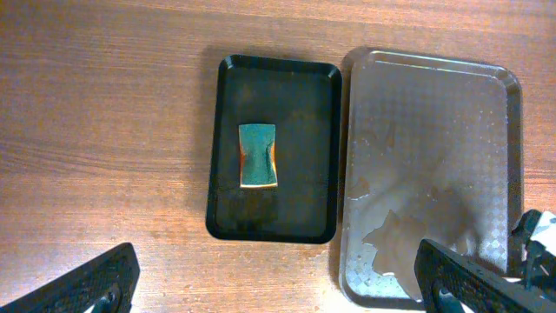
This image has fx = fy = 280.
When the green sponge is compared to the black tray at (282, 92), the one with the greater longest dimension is the black tray.
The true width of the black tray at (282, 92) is 20.1 cm.
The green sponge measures 4.9 cm across.
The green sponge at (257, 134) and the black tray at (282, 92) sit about 8.9 cm from each other.
